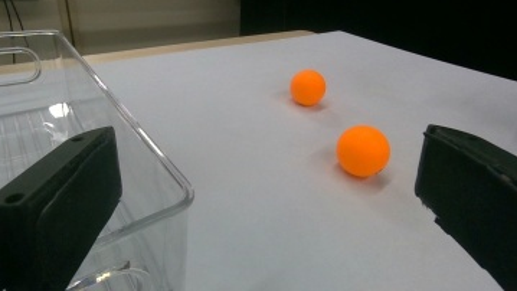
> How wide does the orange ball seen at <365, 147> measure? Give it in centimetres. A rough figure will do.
4 centimetres
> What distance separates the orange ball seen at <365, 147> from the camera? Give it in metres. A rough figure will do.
0.23 metres
